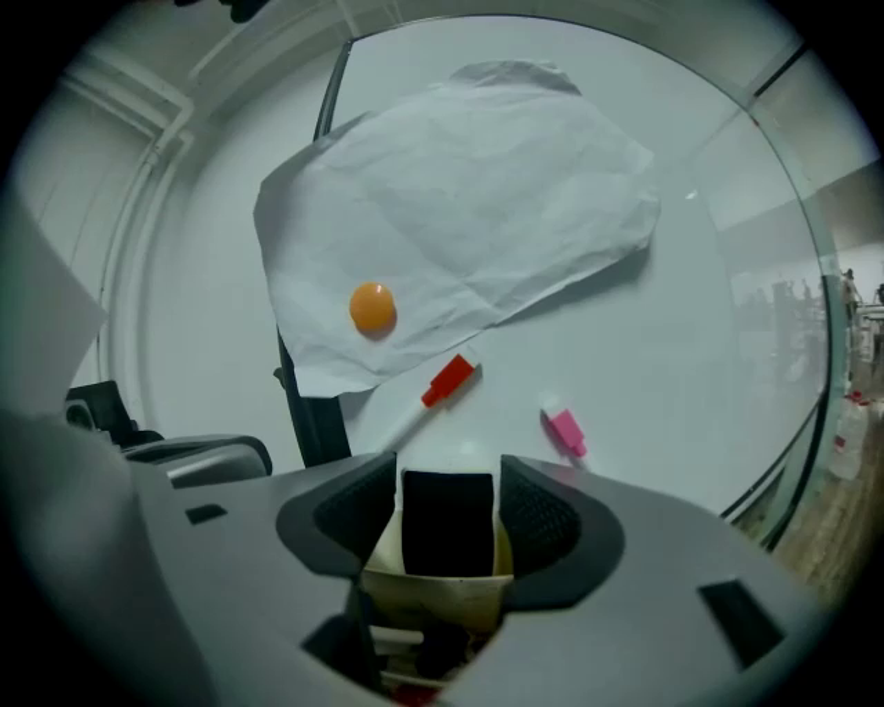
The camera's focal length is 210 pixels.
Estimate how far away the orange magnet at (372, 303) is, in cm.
13.1
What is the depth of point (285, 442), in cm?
21.7
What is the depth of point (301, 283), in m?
0.13
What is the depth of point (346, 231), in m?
0.13
